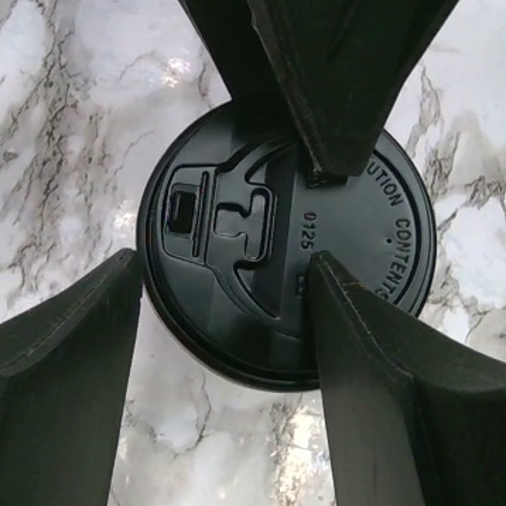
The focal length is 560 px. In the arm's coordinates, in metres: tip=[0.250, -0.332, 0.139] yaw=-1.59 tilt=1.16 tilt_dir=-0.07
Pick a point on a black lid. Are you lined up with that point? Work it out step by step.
Black lid: at (236, 216)
Going straight down, the gripper lands at: (223, 268)
Offset right in the image ≈ 0.004 m
Offset up in the image ≈ 0.015 m
Image right, in the arm's axes = (cos(yaw), sin(yaw)) = (cos(-1.59), sin(-1.59)) = (-0.019, -1.000)
Image up, in the arm's axes = (-sin(yaw), cos(yaw)) = (1.000, -0.019)
Move = offset right * image right + offset up * image up = 0.004 * (-0.019, -1.000) + 0.015 * (1.000, -0.019) = (0.015, -0.004) m
New position = tip + move = (0.250, -0.332) + (0.015, -0.004) = (0.265, -0.336) m
Distance to move = sqrt(0.015^2 + (-0.004)^2) = 0.016 m
Lined up (within 0.02 m)? 0.016 < 0.02, so yes
